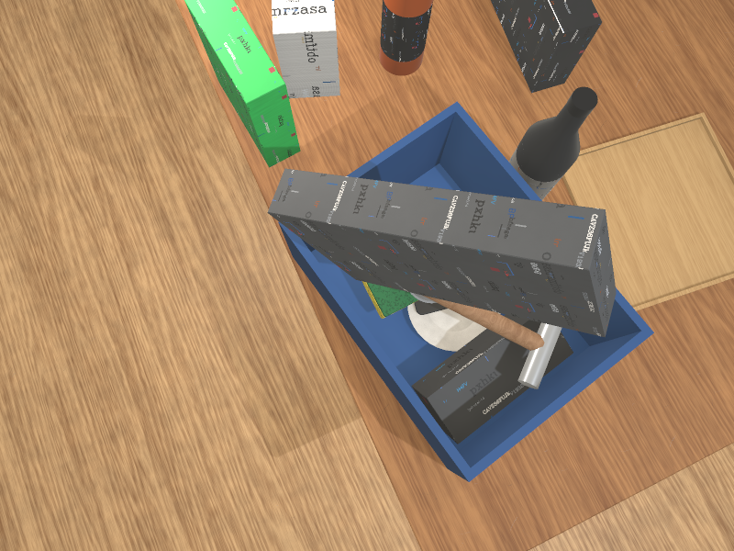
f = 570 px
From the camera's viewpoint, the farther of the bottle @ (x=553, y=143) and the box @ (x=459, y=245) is the bottle.
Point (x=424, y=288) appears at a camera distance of 697 millimeters.
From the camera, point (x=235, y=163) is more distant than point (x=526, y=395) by 815 millimeters.
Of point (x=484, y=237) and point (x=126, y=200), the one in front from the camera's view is point (x=484, y=237).
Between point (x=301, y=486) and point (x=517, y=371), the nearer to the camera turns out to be point (x=517, y=371).
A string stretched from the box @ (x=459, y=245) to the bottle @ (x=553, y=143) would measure 307 millimeters.
